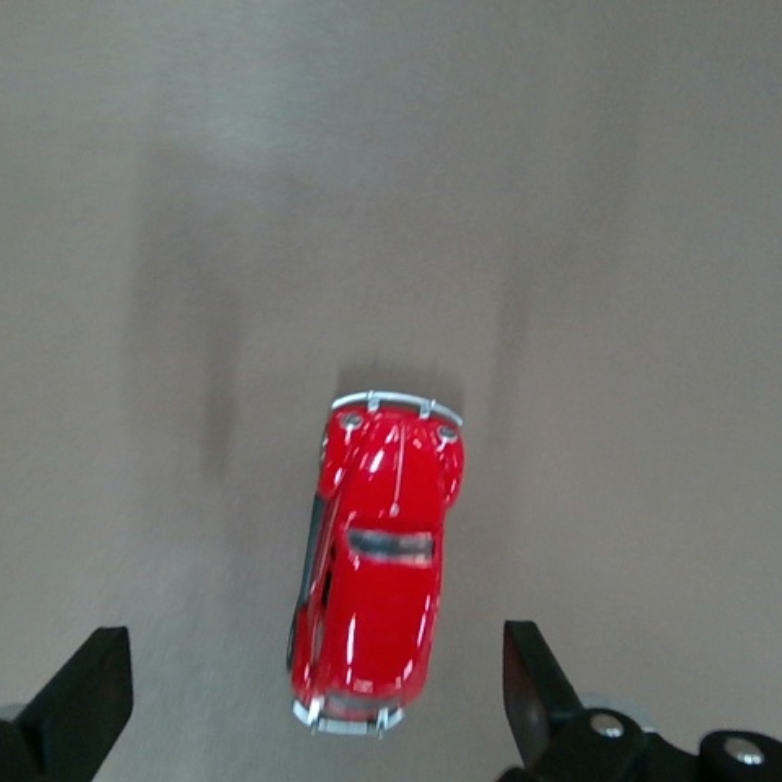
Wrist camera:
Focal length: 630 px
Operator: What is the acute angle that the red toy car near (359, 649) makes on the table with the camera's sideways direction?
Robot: 80 degrees
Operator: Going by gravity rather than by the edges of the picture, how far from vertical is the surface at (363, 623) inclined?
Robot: 88 degrees
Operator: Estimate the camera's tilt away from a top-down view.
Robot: 11 degrees
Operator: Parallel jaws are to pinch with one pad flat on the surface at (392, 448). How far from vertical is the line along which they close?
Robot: 24 degrees
